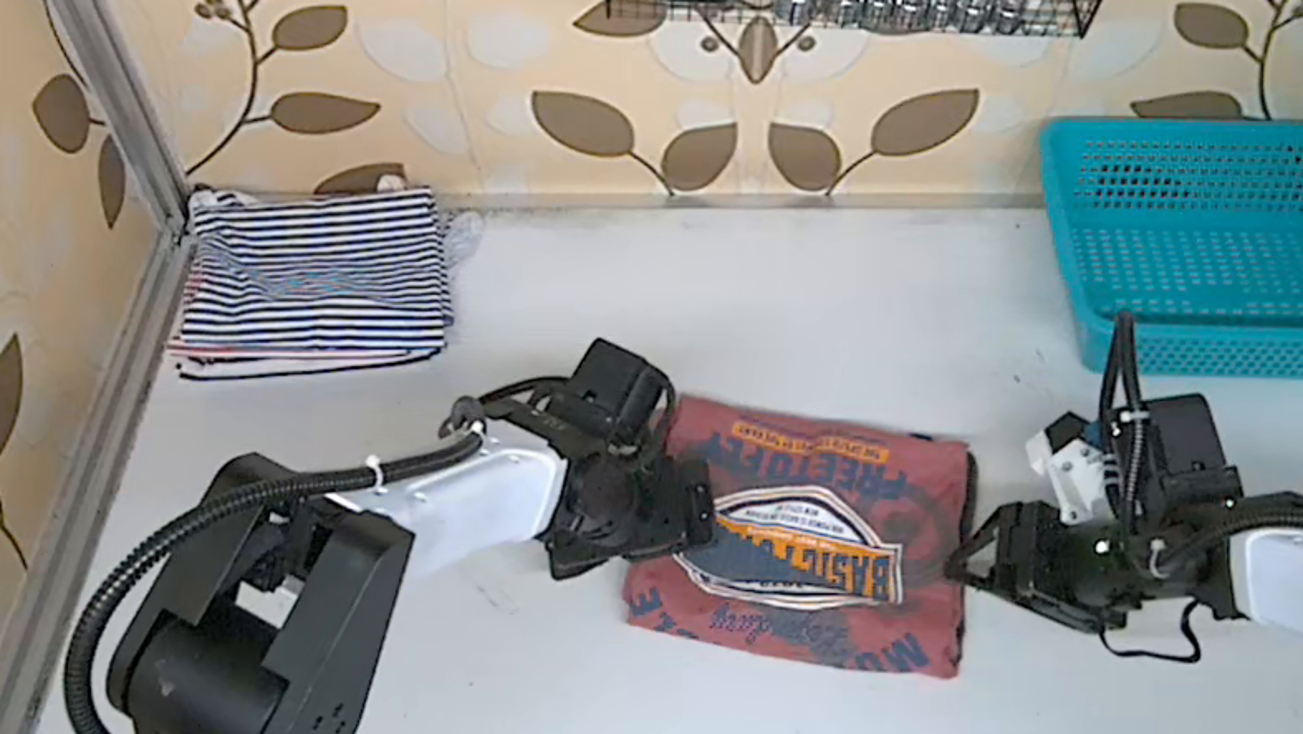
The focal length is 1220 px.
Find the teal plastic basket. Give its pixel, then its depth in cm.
(1269, 252), 119.3 cm
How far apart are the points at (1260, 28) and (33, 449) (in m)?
1.14
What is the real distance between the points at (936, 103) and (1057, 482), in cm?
44.0
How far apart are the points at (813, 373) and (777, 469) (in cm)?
11.2
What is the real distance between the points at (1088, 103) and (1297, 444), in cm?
36.2
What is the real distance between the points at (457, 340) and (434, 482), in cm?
54.2
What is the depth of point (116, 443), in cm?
107.8
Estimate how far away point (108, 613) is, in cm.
46.6
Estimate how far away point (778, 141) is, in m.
1.22
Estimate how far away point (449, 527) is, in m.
0.60
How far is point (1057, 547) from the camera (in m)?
0.84
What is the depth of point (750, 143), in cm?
121.4
